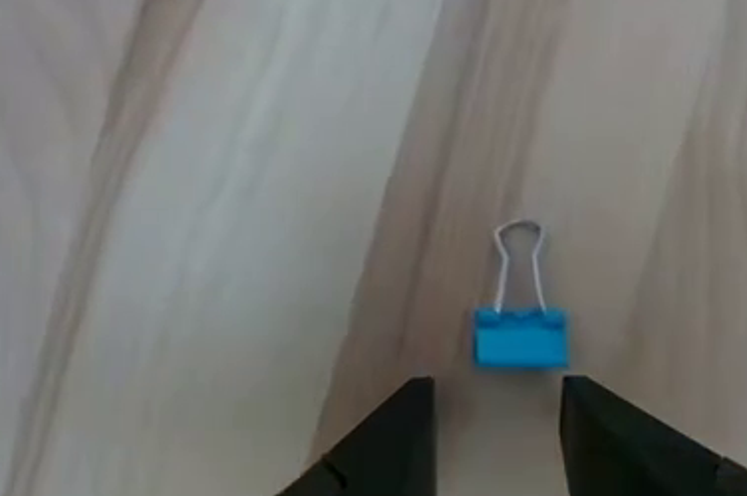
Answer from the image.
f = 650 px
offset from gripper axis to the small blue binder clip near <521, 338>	0.00 m right, 0.01 m up.
